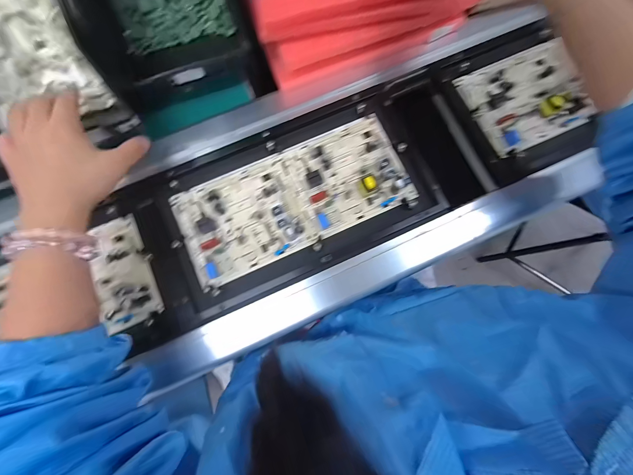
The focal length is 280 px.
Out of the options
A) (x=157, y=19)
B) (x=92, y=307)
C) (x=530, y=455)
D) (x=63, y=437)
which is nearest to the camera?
(x=530, y=455)

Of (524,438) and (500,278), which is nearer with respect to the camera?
(524,438)

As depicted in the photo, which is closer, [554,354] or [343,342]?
[554,354]

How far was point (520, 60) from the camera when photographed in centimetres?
39.4

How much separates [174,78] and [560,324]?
0.437 m

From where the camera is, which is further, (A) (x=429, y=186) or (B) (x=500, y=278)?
(B) (x=500, y=278)

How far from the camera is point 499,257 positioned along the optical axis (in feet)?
3.283

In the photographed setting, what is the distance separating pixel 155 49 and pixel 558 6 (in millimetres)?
440

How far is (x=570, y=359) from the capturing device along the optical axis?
18.1cm

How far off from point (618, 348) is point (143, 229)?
0.449 metres

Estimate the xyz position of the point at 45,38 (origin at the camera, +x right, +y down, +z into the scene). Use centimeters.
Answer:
(-30.1, -22.0, 30.9)

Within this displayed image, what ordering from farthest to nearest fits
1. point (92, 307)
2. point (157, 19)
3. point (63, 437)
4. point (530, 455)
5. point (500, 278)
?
point (500, 278), point (157, 19), point (92, 307), point (63, 437), point (530, 455)

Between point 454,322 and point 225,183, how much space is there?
0.302 meters

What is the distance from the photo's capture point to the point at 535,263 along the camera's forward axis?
1173 millimetres

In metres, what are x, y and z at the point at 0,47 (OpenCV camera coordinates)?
(-0.351, -0.211, 0.309)

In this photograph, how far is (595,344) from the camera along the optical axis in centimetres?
18.3

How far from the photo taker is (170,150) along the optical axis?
0.374 metres

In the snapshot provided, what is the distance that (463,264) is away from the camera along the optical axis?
3.652ft

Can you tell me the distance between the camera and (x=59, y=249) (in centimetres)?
22.1

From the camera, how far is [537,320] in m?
0.215

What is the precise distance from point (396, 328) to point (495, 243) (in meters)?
0.910

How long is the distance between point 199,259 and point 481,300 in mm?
309

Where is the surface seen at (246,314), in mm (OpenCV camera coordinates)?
(-163, 179, 645)
